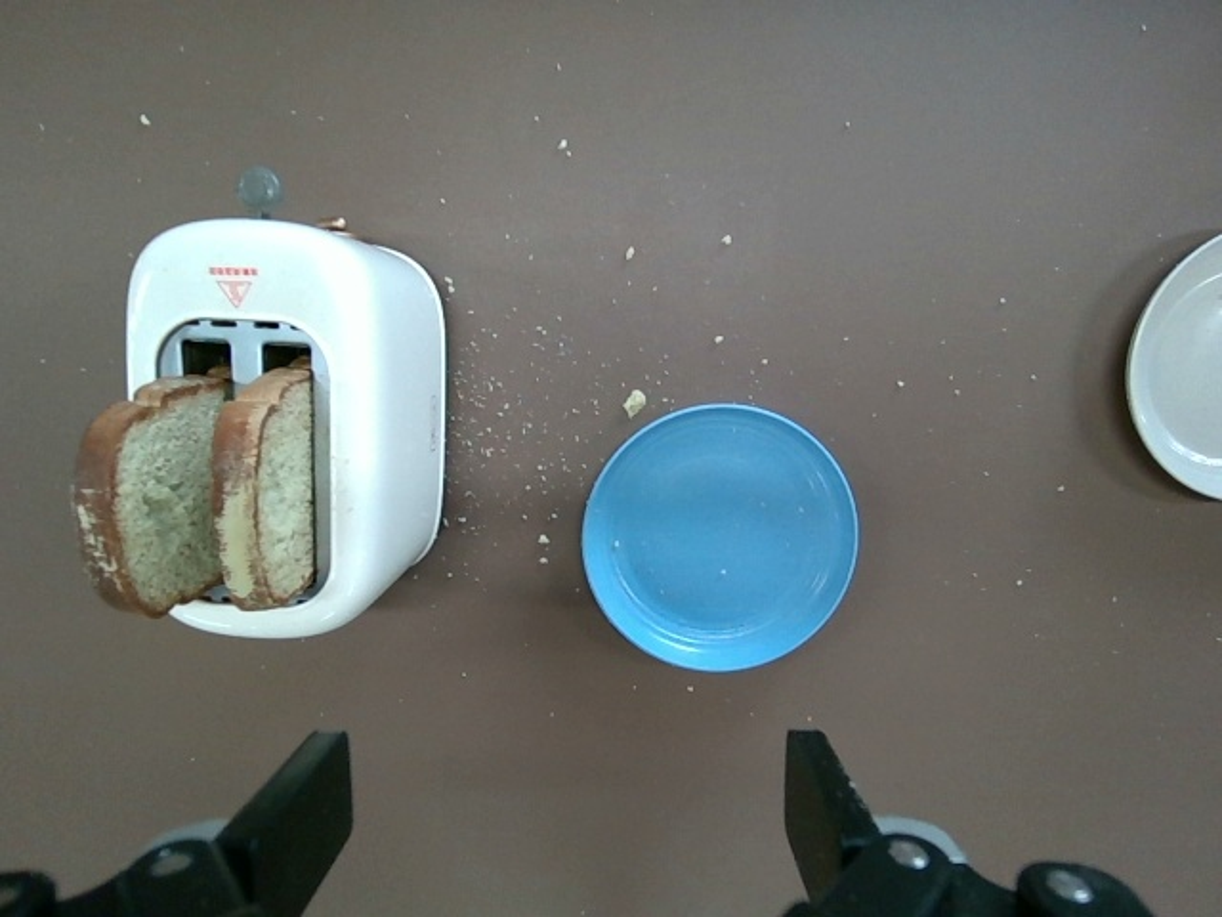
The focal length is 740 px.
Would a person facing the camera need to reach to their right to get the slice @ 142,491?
yes
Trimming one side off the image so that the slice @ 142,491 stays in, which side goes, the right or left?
right
